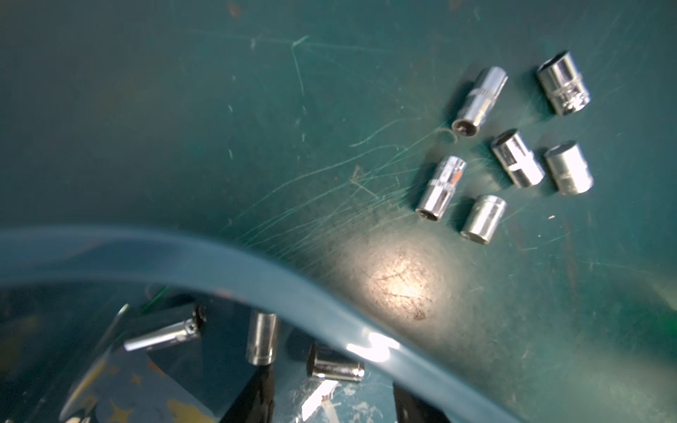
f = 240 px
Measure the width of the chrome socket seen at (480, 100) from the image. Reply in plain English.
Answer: Somewhere near 1.2 cm.
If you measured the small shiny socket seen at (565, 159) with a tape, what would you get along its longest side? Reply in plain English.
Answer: Around 2.5 cm long.
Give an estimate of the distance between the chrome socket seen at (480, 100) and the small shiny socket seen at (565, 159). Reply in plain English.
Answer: They're about 5.7 cm apart.
